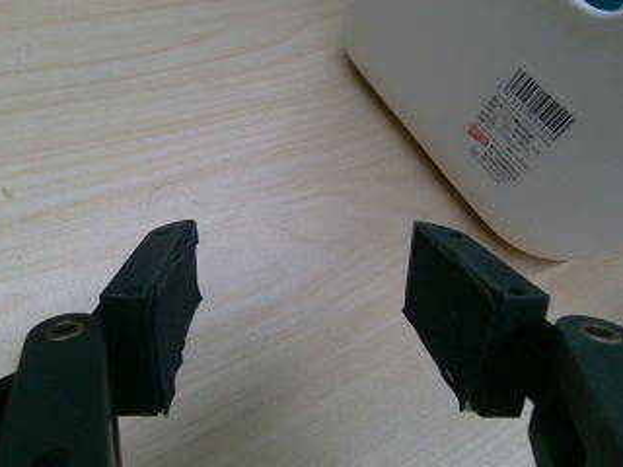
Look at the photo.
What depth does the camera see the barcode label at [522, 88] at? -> Close to 13.5 centimetres.
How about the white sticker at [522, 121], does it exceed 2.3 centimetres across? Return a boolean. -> True
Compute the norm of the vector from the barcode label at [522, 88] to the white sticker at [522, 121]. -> 1.1 centimetres or so.
